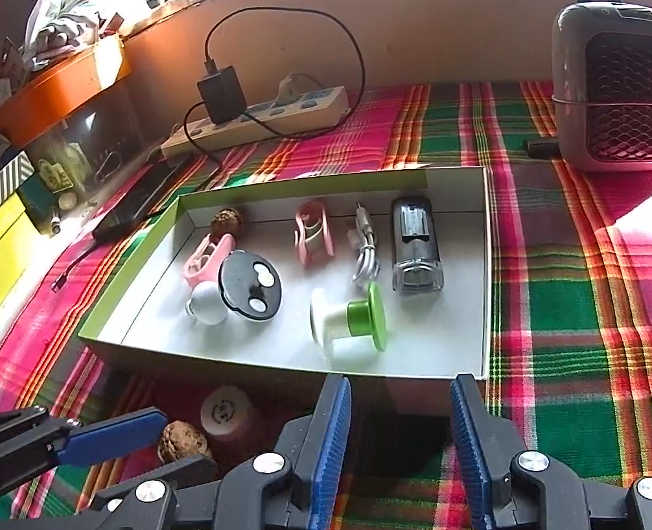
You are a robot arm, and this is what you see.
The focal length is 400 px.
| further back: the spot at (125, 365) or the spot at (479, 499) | spot at (125, 365) |
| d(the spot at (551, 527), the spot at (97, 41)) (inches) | 27.1 |
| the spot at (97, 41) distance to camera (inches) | 18.2 |
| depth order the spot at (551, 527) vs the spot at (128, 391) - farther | spot at (128, 391) |
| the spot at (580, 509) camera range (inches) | 2.0 |
